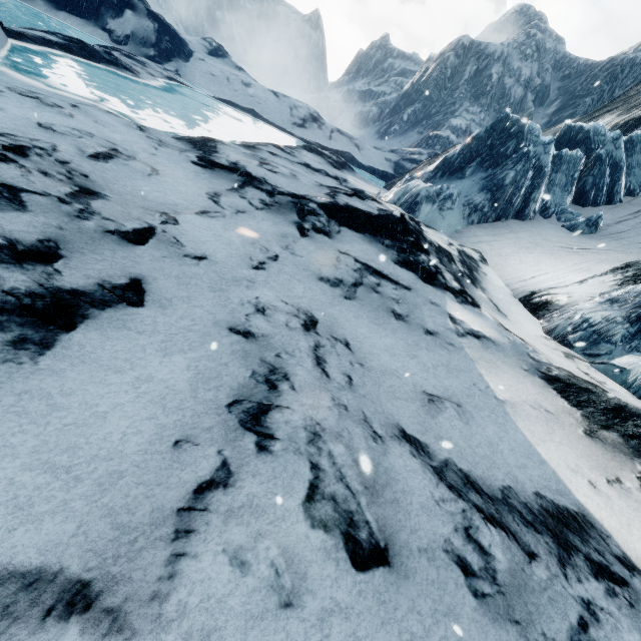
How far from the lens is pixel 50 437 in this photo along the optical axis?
2689 millimetres

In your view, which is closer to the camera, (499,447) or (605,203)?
(499,447)

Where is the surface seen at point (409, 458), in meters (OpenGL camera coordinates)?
(1.06, -1.65, -3.83)

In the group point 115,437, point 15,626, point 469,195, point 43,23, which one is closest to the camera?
point 15,626

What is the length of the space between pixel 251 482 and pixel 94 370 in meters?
2.00

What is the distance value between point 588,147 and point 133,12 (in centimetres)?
4142

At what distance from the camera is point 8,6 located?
1752 inches

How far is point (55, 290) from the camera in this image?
12.1ft

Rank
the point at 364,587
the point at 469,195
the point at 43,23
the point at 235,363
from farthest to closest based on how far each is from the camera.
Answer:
the point at 43,23 → the point at 469,195 → the point at 235,363 → the point at 364,587

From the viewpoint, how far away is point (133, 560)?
7.28 ft

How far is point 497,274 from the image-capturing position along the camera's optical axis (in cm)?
1515

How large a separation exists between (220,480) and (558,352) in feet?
33.9

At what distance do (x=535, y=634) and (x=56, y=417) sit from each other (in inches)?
177

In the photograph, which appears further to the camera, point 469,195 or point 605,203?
point 605,203

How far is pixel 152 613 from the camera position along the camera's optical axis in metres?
2.04

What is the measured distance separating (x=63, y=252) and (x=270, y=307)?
2.84 m

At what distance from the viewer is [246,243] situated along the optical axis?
676 centimetres

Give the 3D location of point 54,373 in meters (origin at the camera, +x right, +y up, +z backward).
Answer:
(-2.58, -0.51, -3.11)

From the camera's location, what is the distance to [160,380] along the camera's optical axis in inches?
140

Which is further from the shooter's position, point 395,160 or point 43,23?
point 43,23

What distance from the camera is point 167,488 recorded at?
2680mm

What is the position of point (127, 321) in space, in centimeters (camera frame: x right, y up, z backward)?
(-238, -1, -396)

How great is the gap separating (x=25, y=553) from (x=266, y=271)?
4938mm
